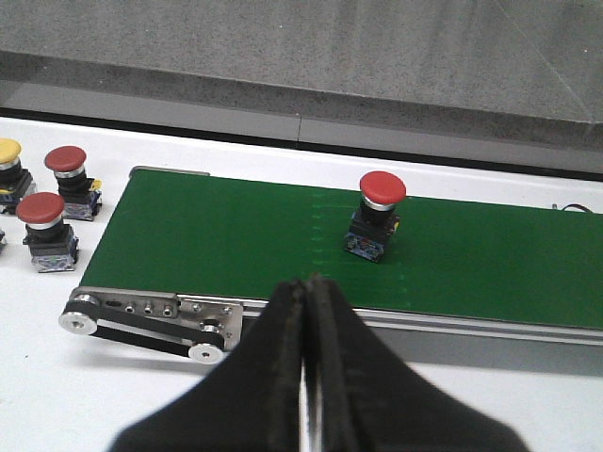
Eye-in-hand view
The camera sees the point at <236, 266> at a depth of 0.390 meters.
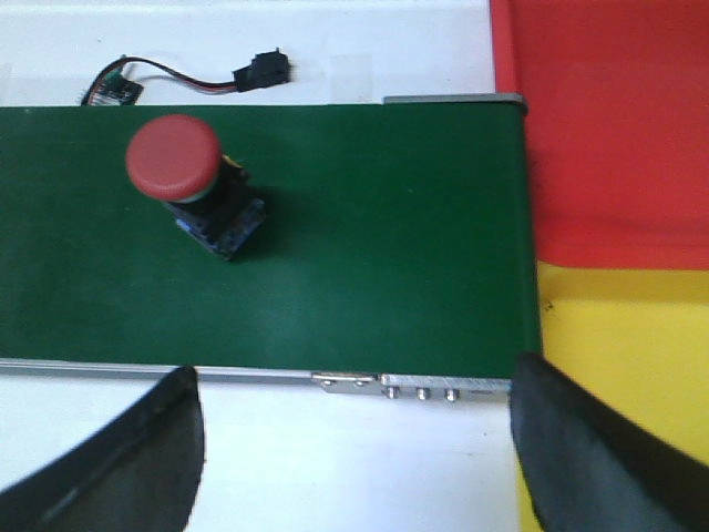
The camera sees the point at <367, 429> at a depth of 0.317 meters.
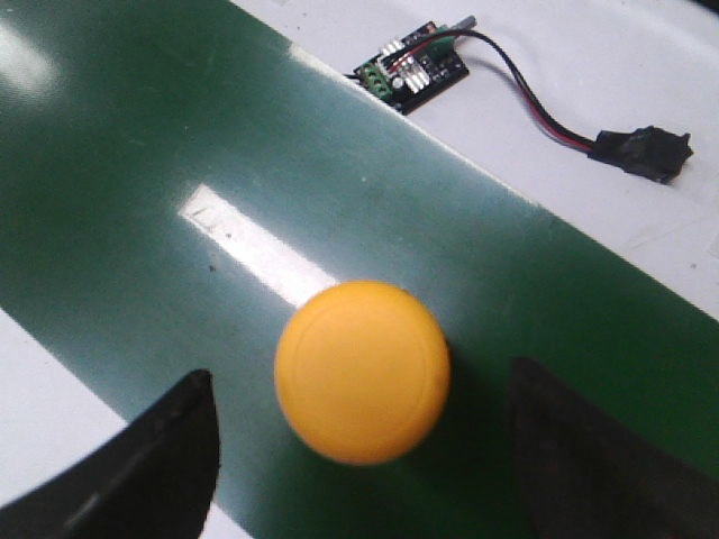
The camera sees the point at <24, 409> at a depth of 0.270 meters.
